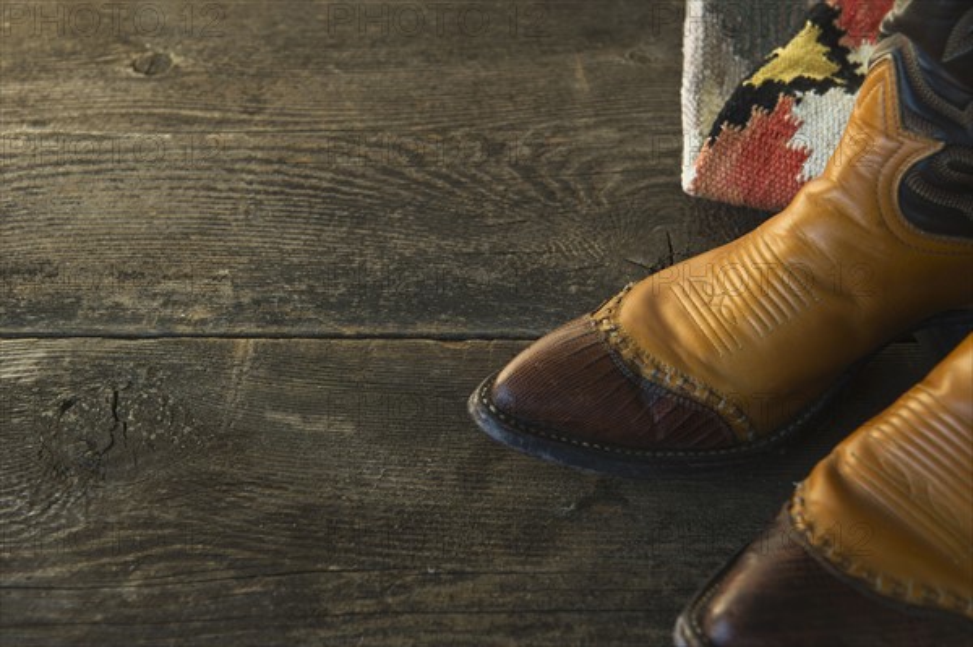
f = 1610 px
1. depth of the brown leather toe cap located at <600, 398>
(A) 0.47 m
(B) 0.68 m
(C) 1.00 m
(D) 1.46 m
(B) 0.68 m
